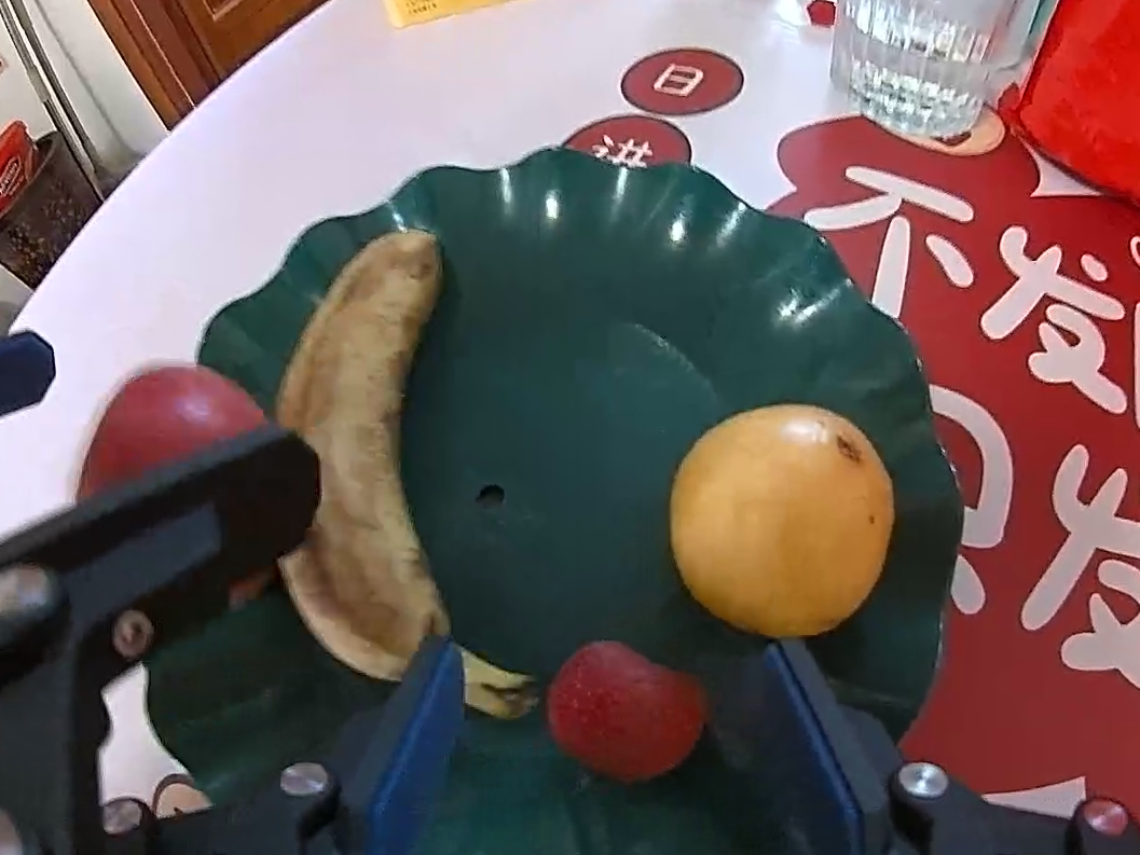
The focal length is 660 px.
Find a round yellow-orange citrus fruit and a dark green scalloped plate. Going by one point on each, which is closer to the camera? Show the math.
Round yellow-orange citrus fruit: at (784, 498), depth ≈ 13.1 cm
Dark green scalloped plate: at (610, 313), depth ≈ 20.3 cm
Depths: 13.1 < 20.3
Closer to the camera: round yellow-orange citrus fruit
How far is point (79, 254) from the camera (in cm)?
27.5
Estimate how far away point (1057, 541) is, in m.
0.171
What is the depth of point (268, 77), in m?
0.319
